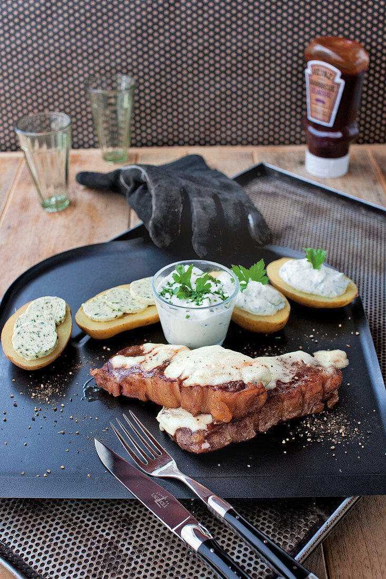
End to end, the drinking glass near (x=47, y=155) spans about 4.8 in.
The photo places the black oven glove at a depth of 35.6 in.
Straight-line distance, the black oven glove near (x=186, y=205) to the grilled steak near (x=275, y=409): 12.7 in.
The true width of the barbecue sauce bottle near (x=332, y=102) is 2.6 in.
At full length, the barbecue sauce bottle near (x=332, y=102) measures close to 6.8 in.
